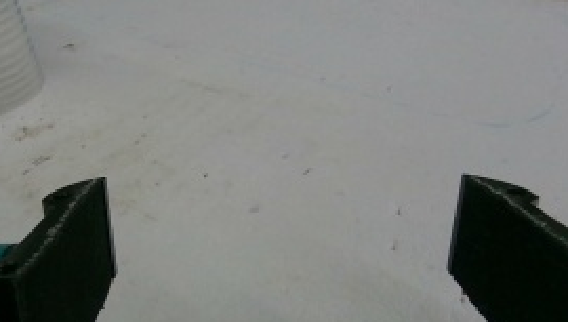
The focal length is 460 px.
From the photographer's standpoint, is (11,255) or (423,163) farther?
(423,163)

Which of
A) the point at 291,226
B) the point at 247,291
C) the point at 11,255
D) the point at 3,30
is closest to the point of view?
the point at 11,255

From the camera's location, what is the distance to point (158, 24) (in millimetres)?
348

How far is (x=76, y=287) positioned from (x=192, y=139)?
0.146 m

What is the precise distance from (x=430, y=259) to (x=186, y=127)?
13.1 centimetres

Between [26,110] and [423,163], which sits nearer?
[423,163]

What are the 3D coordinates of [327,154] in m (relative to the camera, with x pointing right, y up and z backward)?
(0.019, 0.003, -0.210)

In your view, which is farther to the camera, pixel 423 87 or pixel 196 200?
pixel 423 87

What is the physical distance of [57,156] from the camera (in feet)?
0.688

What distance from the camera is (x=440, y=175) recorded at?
19.8 centimetres

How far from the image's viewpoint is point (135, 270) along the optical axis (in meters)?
0.154

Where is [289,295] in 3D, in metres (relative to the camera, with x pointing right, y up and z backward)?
(0.001, -0.044, -0.147)

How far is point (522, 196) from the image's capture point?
9.0cm

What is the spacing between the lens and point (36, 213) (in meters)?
0.177

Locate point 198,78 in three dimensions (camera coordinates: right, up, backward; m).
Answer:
(-0.052, 0.049, -0.272)

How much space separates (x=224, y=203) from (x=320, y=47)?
0.526 ft

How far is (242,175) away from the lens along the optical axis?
19.8 centimetres

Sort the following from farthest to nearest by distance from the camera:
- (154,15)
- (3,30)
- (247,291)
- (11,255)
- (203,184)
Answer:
(154,15), (3,30), (203,184), (247,291), (11,255)

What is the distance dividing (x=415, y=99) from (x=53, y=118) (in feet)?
0.635

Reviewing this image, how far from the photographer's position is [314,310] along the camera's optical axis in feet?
0.468

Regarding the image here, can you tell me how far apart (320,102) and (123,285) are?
14.4 centimetres

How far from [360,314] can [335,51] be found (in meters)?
0.197

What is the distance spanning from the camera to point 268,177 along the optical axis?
0.197 m
